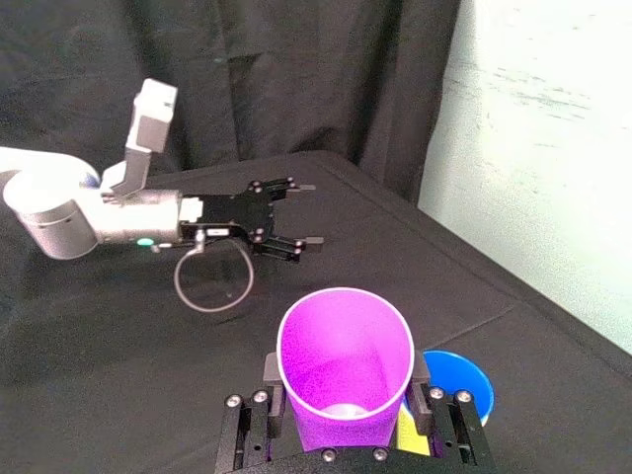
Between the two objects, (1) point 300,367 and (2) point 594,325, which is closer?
(1) point 300,367

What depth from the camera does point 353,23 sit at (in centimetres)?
75.8

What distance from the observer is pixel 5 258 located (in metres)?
0.82

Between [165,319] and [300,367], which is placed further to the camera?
[165,319]

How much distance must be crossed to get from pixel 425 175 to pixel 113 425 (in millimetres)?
929

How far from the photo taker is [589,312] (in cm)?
71.7

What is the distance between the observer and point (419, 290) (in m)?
0.50

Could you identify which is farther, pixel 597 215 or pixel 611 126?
pixel 597 215

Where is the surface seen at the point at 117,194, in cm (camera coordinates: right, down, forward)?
(-18.9, -4.6, 36.0)

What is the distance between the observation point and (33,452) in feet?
1.06

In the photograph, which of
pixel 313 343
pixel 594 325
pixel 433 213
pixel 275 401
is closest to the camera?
pixel 275 401

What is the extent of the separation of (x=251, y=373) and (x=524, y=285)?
1.197ft

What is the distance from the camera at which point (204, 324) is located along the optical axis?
447 mm

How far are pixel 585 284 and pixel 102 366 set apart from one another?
0.78 metres

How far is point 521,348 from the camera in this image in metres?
0.42

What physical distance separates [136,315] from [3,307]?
0.64 metres

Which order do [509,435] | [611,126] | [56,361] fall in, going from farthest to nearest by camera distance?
[611,126] → [56,361] → [509,435]

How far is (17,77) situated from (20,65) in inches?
0.83

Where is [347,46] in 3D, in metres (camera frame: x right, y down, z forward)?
(0.055, -0.397, 0.782)

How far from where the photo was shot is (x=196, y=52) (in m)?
0.73

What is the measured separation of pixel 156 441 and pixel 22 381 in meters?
0.16

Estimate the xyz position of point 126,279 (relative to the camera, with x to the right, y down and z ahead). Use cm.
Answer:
(-25.4, 4.8, 51.0)

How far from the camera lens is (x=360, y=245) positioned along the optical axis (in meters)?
0.59
